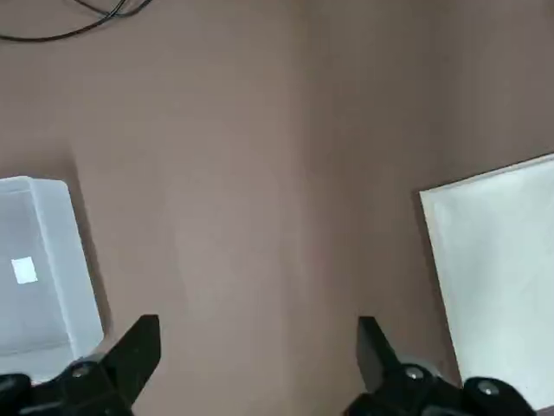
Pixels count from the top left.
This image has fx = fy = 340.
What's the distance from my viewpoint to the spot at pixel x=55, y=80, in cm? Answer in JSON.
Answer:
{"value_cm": 57.5}
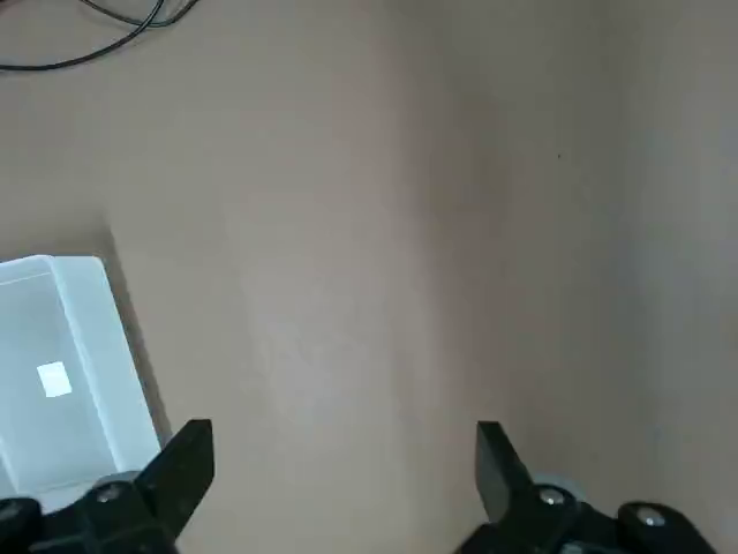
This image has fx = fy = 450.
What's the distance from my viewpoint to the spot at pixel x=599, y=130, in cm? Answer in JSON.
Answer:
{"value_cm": 54.9}
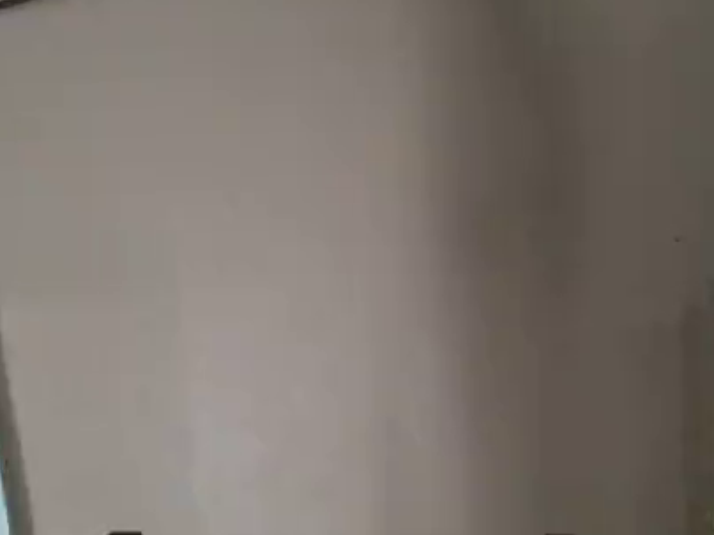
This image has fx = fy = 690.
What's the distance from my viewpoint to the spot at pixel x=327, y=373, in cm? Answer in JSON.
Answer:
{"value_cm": 58.3}
